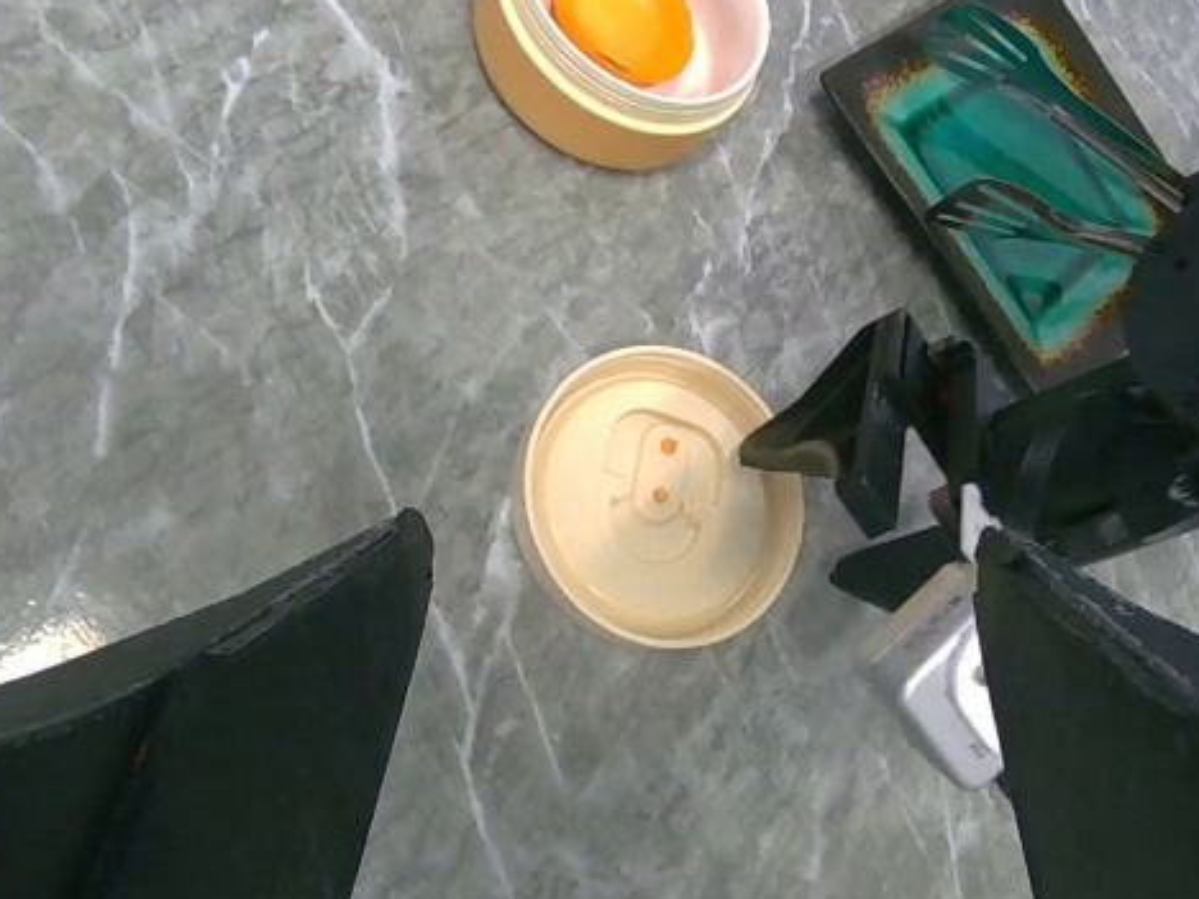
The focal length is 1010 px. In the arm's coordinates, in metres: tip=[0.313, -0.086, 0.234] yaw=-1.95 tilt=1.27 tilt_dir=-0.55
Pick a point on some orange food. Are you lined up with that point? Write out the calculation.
Orange food: at (621, 8)
Going straight down, the gripper lands at: (404, 675)
Gap right in the image ≈ 0.044 m
Gap up in the image ≈ 0.261 m
Image right, in the arm's axes = (cos(yaw), sin(yaw)) = (cos(-1.95), sin(-1.95)) = (-0.370, -0.929)
Image up, in the arm's axes = (-sin(yaw), cos(yaw)) = (0.929, -0.370)
Move = gap right × image right + gap up × image up = 0.044 × (-0.370, -0.929) + 0.261 × (0.929, -0.370) = (0.226, -0.137) m
Target = tip + move = (0.313, -0.086) + (0.226, -0.137) = (0.539, -0.223) m
Distance to move = √(0.226² + (-0.137)²) = 0.264 m
Lined up (within 0.02 m)? 0.264 ≥ 0.02, so no
